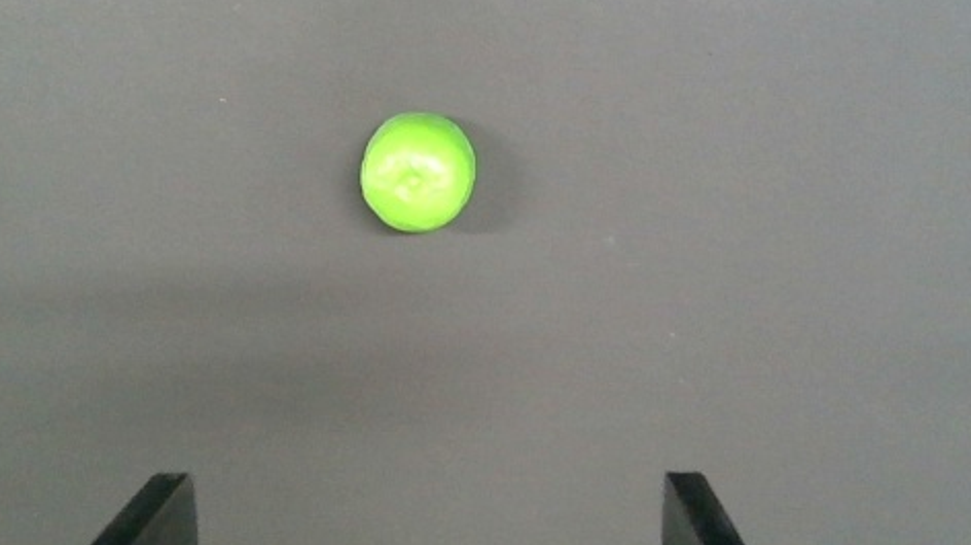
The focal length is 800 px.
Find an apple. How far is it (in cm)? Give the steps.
Pixel: (418, 171)
Endpoints: (418, 114), (418, 233)
Span in pixels = 233 − 114 = 119 px
Physical span ≈ 7.8 cm
Depth = focal length × physical span / span in pixels = 800 × 7.8 / 119 = 52.4 cm
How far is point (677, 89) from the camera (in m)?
0.552
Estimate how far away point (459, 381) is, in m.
0.604
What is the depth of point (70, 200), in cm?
57.6
